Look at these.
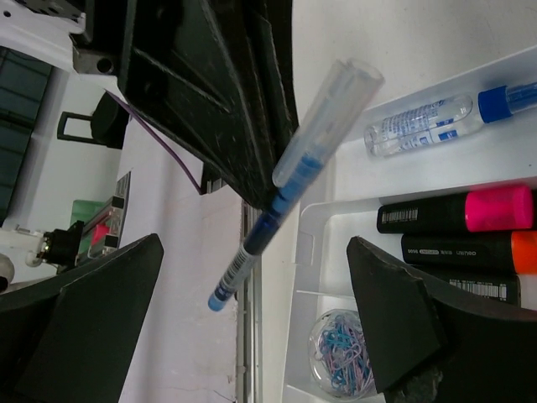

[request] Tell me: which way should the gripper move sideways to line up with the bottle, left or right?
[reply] right
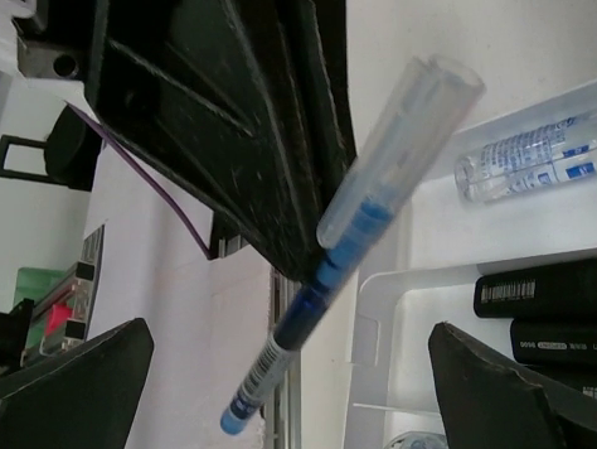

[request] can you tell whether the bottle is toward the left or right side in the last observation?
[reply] right
